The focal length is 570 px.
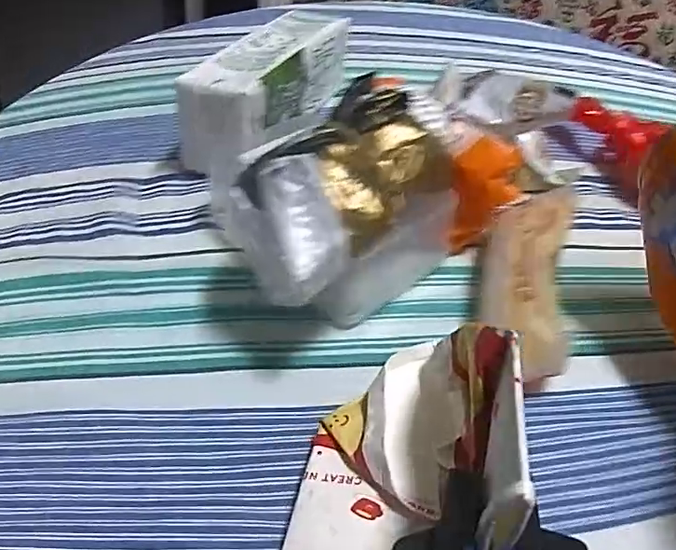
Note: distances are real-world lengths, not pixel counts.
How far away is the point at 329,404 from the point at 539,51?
1.193 ft

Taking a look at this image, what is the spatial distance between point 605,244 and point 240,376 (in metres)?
0.167

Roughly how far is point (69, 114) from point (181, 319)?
0.684ft

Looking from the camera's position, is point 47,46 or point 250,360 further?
point 47,46

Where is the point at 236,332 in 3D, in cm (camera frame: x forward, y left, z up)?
(19.7, 3.6, -1.9)

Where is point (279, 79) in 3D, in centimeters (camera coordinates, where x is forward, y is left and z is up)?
(25.0, 3.0, 8.8)

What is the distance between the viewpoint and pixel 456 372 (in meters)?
0.132

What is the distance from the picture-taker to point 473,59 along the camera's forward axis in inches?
15.28

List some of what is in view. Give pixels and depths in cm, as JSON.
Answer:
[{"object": "striped tablecloth", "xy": [31, 463], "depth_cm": 15.8}, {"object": "white carton", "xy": [263, 86], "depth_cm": 24.0}, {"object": "beige wrapper", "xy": [529, 277], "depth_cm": 18.4}]

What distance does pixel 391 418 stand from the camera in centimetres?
13.4

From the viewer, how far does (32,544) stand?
13.9 centimetres

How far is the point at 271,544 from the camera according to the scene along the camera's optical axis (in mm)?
142

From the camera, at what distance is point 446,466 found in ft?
0.406

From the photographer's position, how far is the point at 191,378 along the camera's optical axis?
0.183 metres

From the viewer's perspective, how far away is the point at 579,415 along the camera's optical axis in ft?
0.556

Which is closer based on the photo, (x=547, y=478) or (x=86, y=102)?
(x=547, y=478)

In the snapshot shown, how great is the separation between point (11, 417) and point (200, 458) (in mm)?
75

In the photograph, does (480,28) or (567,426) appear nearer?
(567,426)
